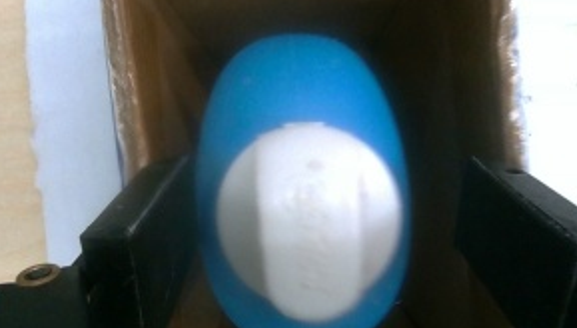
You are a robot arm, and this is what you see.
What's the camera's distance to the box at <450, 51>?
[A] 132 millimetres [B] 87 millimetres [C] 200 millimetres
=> A
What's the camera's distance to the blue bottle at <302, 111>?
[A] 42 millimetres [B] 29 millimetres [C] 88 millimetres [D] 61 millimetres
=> C
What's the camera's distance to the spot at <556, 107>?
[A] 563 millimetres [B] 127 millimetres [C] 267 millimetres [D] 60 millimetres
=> C
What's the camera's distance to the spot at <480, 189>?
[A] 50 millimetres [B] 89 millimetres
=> B
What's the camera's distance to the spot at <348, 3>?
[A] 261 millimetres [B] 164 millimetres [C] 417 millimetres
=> B
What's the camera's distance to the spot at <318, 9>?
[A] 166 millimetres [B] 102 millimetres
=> A
